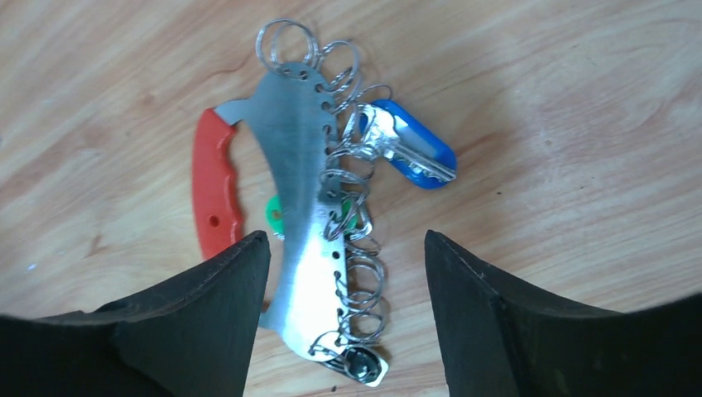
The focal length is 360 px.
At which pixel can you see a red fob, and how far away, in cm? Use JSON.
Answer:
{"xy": [215, 186], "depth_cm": 19.1}

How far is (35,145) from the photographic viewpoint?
0.233m

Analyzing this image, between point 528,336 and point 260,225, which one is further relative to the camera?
point 260,225

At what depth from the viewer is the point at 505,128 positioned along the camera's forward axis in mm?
145

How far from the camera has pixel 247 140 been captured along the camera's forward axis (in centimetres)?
18.3

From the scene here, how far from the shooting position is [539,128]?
0.141 metres

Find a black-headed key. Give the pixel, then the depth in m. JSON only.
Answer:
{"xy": [358, 364], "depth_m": 0.185}

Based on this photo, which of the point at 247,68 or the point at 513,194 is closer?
the point at 513,194

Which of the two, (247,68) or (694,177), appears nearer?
(694,177)

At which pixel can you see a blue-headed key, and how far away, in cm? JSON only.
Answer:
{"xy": [410, 149], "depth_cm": 15.1}

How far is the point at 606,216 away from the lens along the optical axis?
140mm

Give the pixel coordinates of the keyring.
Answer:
(302, 190)

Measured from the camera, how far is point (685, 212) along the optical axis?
132mm

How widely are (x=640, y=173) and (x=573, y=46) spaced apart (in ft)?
0.179

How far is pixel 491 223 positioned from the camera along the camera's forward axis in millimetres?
155

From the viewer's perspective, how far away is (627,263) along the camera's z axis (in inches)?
5.58

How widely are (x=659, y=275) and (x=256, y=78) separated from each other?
193 millimetres

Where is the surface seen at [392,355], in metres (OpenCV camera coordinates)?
(0.024, 0.083, 0.185)

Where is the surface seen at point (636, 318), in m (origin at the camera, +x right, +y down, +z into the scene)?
(0.034, 0.014, 0.041)

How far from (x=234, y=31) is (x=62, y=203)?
174mm

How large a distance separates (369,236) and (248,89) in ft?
0.310
